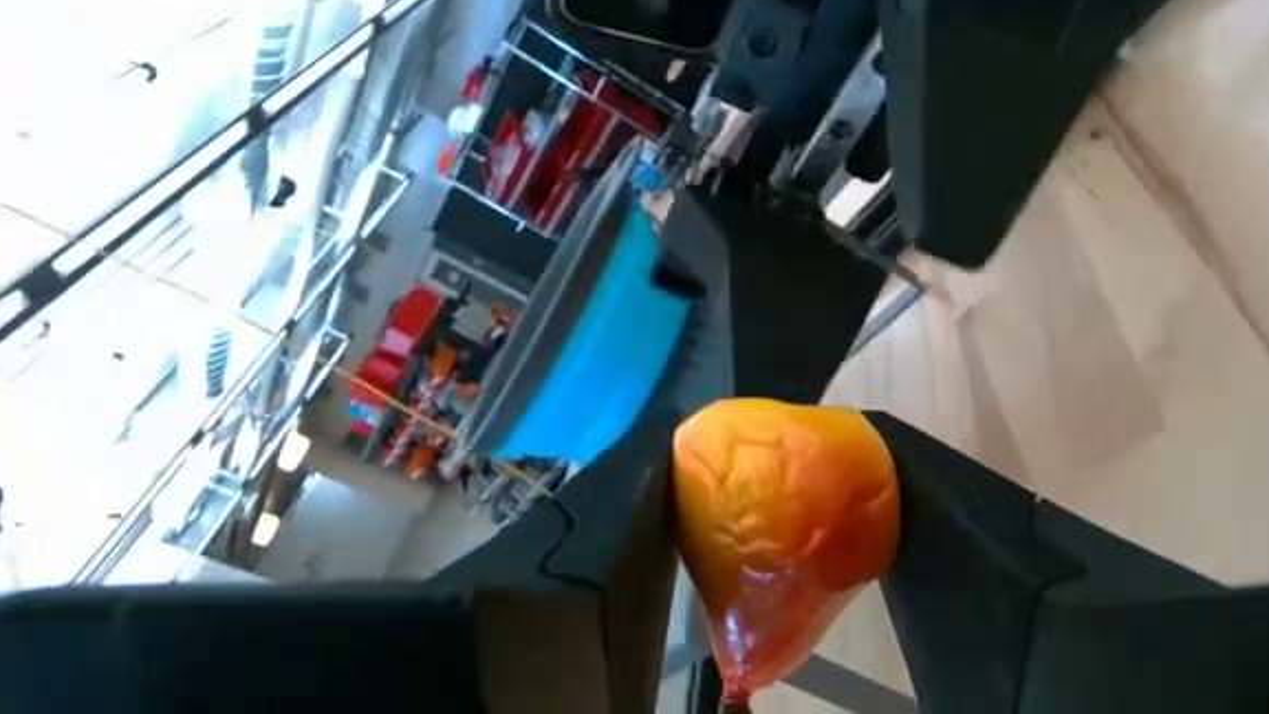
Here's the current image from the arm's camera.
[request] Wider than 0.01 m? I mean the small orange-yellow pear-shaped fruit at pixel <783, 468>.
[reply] yep
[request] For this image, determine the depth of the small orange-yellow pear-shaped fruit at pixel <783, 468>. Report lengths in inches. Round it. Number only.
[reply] 3
